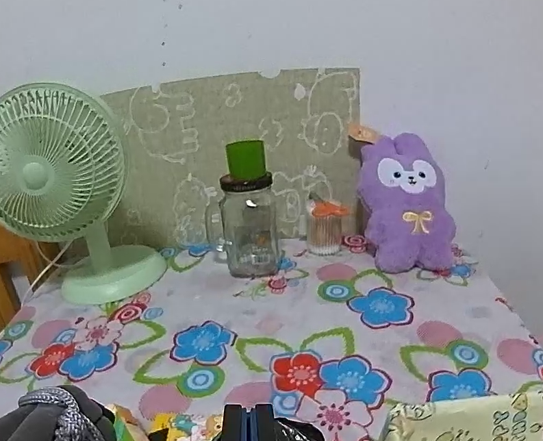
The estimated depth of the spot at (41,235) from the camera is 50.6 centimetres.
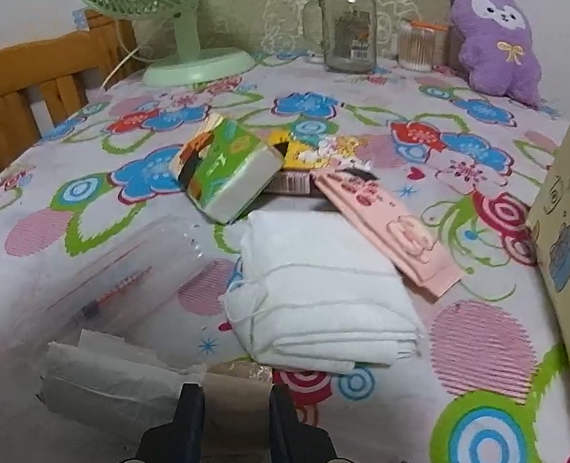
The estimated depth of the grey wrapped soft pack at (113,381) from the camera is 10.9 centimetres.
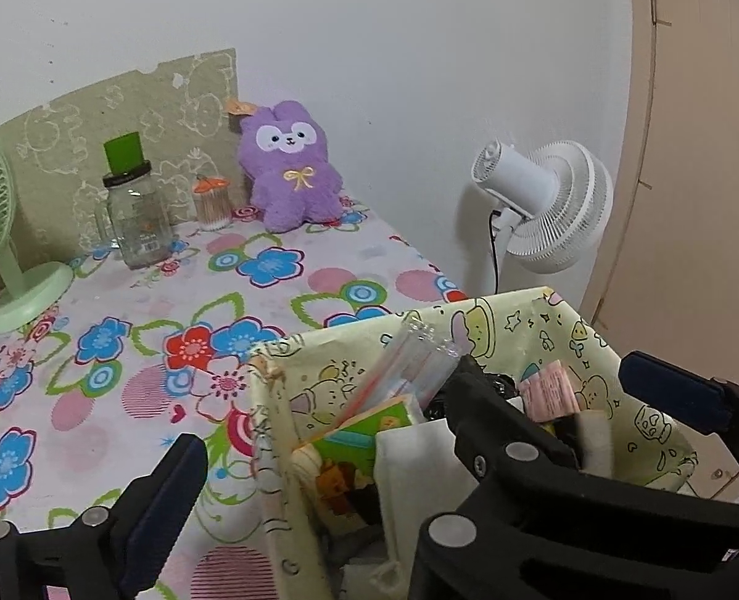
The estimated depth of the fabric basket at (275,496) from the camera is 12.0 centimetres.
